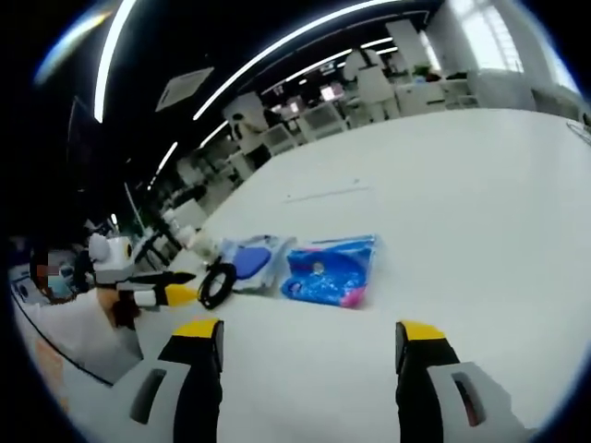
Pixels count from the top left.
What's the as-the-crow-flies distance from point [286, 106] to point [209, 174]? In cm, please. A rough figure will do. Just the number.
265
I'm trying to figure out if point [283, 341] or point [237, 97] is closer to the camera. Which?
point [283, 341]
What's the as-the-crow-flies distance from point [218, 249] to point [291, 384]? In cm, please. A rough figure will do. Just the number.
36
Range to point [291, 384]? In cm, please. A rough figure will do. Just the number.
16
